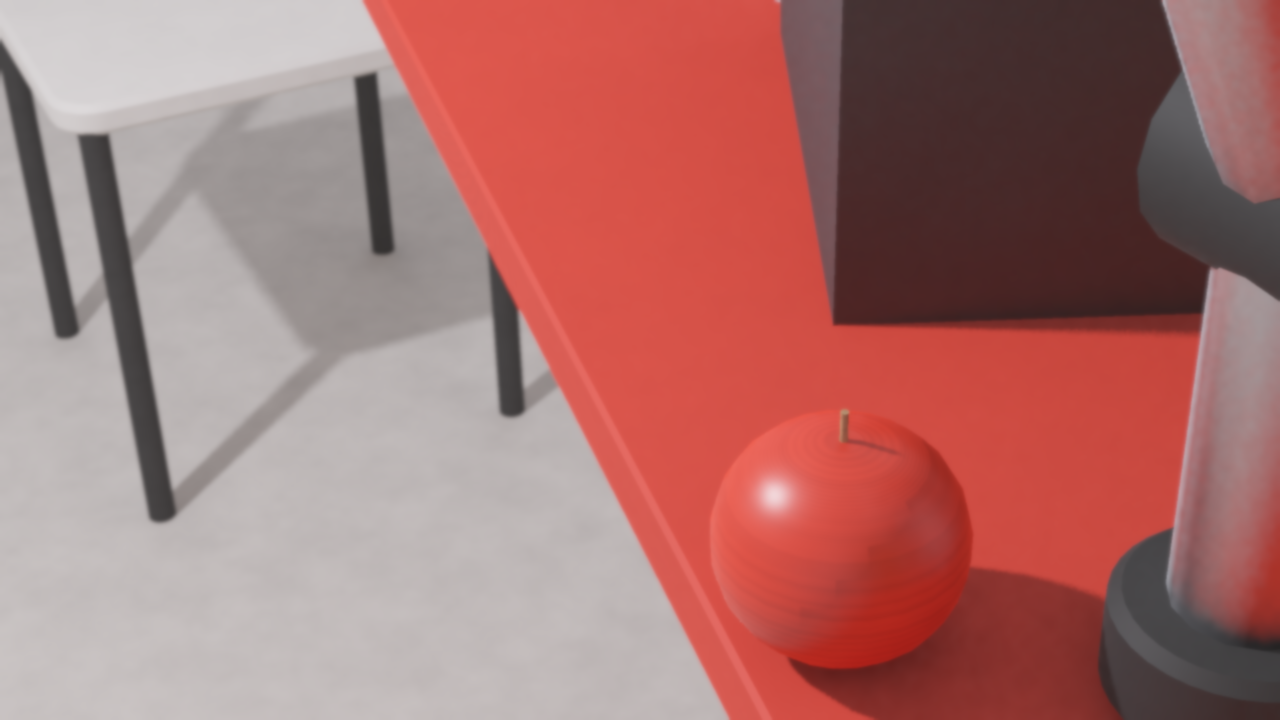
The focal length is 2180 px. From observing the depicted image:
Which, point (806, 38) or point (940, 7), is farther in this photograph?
point (806, 38)

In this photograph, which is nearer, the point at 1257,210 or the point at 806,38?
the point at 1257,210

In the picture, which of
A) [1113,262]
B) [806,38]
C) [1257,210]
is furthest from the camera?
[806,38]

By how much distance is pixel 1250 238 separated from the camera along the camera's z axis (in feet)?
1.77

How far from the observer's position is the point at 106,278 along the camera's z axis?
2004mm

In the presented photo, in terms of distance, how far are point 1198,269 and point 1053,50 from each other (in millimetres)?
110

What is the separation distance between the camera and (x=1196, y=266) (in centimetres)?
81.0

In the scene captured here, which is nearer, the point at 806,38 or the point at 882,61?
the point at 882,61

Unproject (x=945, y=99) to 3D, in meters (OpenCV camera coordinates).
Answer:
(0.108, -0.092, 0.769)

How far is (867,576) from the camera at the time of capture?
0.62m

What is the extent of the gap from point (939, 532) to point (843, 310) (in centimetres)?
20.3

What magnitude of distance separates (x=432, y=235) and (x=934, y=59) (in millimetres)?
1890

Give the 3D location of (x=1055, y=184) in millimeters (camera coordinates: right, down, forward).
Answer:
(150, -64, 789)

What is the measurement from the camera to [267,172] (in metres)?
2.76

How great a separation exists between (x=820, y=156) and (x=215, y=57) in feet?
4.05

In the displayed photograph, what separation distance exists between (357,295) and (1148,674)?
195.5 cm

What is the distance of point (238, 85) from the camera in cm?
195.3

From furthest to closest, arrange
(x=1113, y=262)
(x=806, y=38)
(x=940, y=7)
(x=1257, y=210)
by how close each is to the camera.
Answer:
(x=806, y=38) → (x=1113, y=262) → (x=940, y=7) → (x=1257, y=210)

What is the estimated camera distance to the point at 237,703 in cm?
193.7

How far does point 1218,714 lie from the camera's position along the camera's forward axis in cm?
60.6

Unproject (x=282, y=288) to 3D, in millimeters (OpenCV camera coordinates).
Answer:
(-414, -83, 2524)

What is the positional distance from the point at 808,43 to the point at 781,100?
93 millimetres

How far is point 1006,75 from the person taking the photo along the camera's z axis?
765mm
